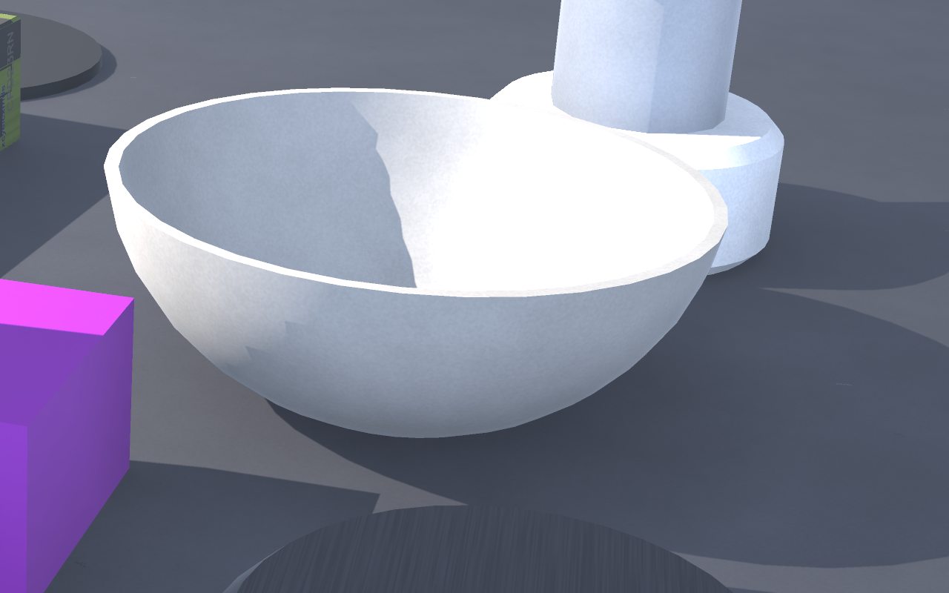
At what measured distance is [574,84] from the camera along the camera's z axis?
506mm

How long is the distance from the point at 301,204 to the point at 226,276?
0.10 metres

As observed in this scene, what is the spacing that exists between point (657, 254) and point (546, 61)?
26.5cm

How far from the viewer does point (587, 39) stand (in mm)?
500

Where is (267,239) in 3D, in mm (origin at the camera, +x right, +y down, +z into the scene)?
(-48, -13, 456)

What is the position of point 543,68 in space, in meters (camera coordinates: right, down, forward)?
(0.024, -0.079, 0.683)

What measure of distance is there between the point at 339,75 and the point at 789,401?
0.849 feet

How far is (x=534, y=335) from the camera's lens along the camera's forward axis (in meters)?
0.36

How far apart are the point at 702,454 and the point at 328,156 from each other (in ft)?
0.40

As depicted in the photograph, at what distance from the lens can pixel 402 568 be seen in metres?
0.29

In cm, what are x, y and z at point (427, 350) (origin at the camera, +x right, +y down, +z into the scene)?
(-0.9, 1.0, 36.2)

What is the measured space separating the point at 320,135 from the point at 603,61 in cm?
7.9

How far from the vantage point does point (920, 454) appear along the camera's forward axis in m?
0.42

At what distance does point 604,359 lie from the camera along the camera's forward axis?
38.1 cm

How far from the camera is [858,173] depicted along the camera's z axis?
1.980ft

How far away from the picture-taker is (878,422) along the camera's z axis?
1.424 feet

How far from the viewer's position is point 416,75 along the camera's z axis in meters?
0.66

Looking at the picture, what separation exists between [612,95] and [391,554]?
23.3 centimetres

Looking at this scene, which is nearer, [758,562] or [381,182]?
[758,562]

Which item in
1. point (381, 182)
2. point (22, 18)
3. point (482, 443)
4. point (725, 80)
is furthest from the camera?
point (22, 18)

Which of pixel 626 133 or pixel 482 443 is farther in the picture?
pixel 626 133

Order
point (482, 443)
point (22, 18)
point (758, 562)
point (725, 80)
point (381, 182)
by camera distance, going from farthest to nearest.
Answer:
1. point (22, 18)
2. point (725, 80)
3. point (381, 182)
4. point (482, 443)
5. point (758, 562)
